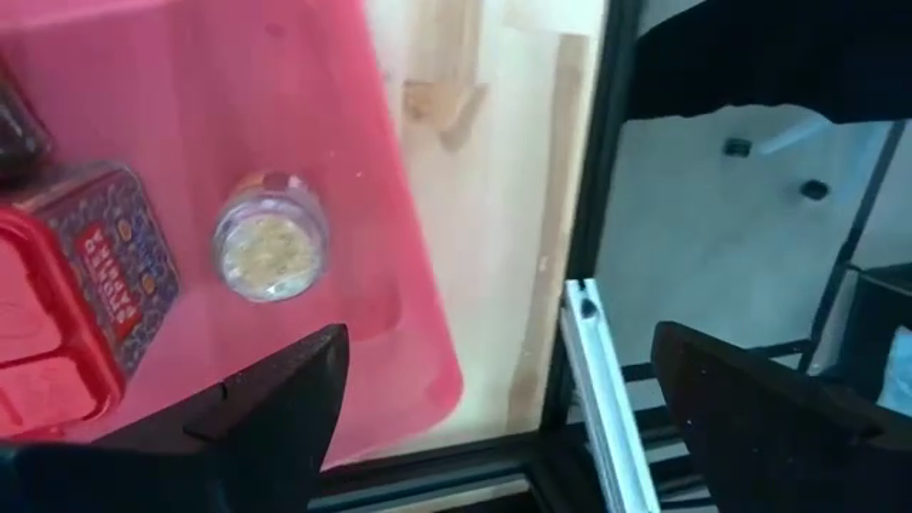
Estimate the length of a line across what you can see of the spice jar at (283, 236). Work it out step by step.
Actual span ≈ 3.6 cm
Endpoints: (214, 236), (327, 236)
Span in the image = 327 - 214 = 113 px
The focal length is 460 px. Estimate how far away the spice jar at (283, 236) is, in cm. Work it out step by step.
Depth = focal length × actual span / span in the image = 460 × 3.6 / 113 = 14.7 cm
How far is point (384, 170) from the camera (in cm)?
21.2
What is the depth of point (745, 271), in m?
1.521
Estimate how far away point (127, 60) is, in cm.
16.8
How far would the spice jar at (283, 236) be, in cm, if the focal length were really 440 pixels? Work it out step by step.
Depth = focal length × actual span / span in the image = 440 × 3.6 / 113 = 14.0 cm
